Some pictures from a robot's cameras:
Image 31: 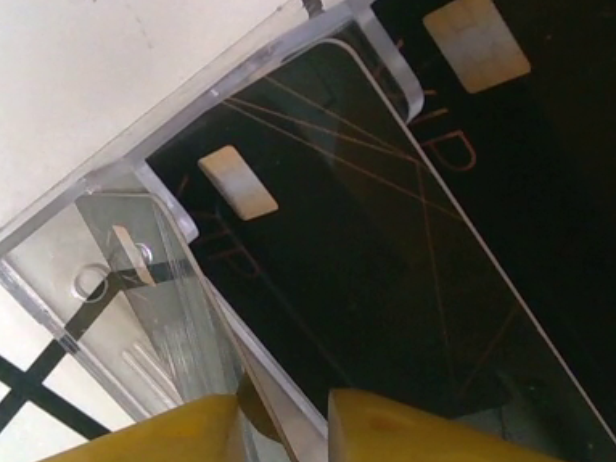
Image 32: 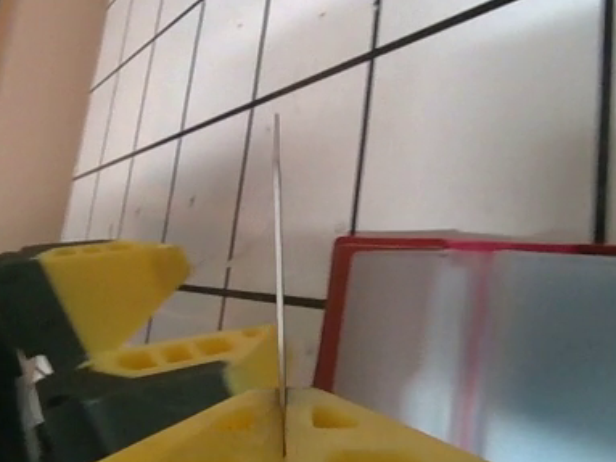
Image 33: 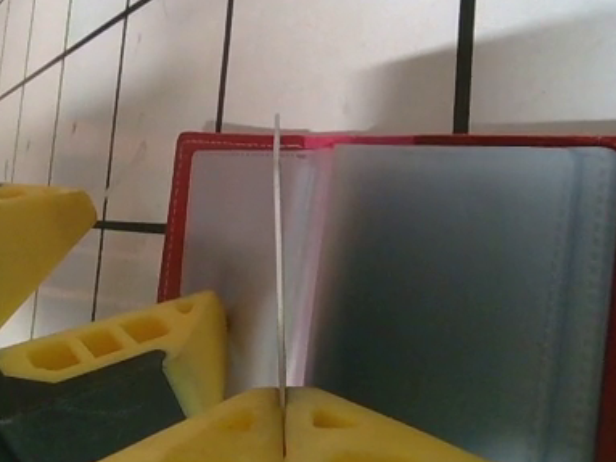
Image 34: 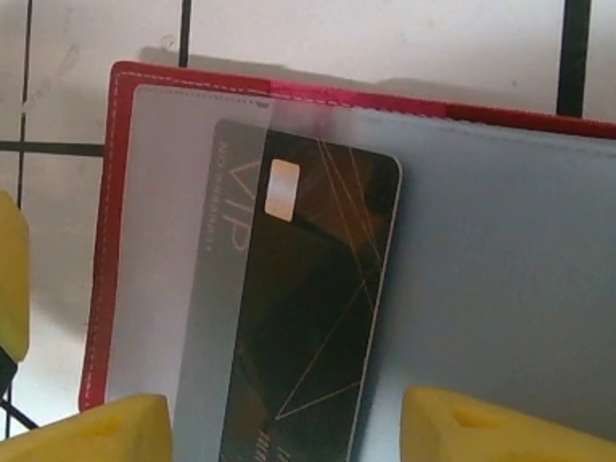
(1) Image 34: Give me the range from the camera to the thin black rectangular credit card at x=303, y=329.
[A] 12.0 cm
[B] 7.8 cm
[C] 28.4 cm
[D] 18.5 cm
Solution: A
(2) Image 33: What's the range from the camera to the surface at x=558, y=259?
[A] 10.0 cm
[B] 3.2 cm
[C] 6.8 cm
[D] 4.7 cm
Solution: A
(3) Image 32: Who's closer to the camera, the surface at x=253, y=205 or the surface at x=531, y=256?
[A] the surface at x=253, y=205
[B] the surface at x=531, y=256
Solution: B
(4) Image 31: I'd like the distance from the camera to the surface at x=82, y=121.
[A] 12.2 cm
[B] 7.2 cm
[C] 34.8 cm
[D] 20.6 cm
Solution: A
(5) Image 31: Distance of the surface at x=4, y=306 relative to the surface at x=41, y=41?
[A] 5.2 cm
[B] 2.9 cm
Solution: A
